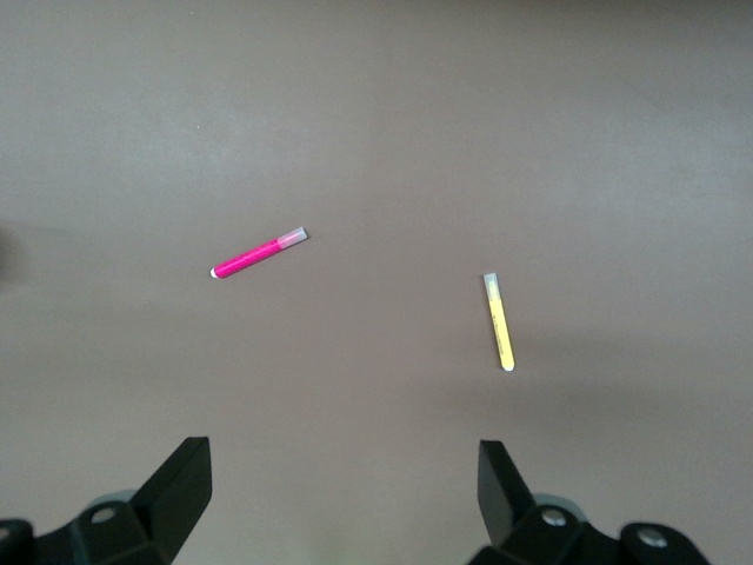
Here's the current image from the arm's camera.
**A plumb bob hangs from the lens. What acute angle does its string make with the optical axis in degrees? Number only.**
8

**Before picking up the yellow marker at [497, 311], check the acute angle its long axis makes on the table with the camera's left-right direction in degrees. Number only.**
76

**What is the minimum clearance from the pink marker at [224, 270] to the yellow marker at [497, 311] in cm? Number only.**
23

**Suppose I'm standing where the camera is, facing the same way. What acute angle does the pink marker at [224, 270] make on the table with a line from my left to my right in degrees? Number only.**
24

